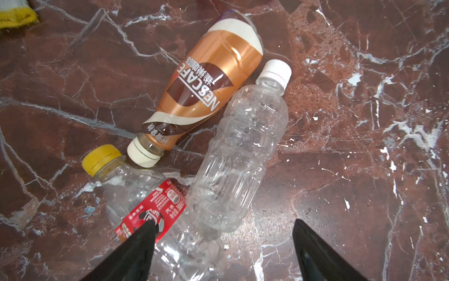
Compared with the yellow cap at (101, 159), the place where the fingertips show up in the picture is lower.
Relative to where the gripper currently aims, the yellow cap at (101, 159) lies 4.2in left and 0.4in up.
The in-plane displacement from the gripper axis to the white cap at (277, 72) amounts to 2.2in right and 2.9in up.
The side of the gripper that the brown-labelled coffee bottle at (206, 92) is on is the left.
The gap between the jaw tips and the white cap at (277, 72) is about 5.5in.
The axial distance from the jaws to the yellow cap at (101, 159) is 2.3in.
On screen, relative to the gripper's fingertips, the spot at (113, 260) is lower.
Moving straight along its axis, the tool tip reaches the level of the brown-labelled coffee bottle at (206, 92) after 3.3in.
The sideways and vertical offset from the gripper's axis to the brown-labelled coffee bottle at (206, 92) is 0.5in left and 2.3in up.
